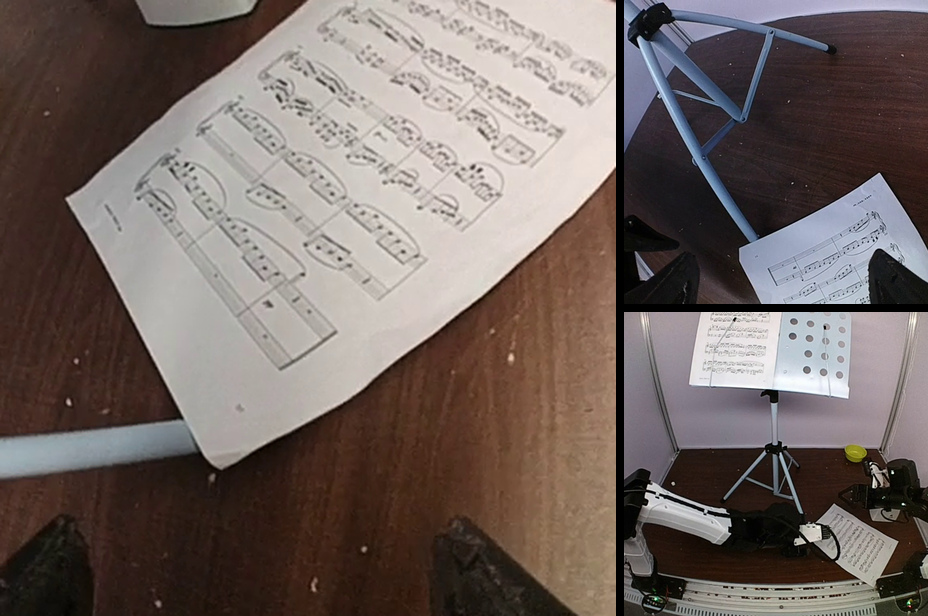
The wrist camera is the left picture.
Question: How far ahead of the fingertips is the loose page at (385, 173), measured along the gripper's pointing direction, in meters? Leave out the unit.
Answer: 0.172

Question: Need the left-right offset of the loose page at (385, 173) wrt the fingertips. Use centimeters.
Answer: right: 5.7

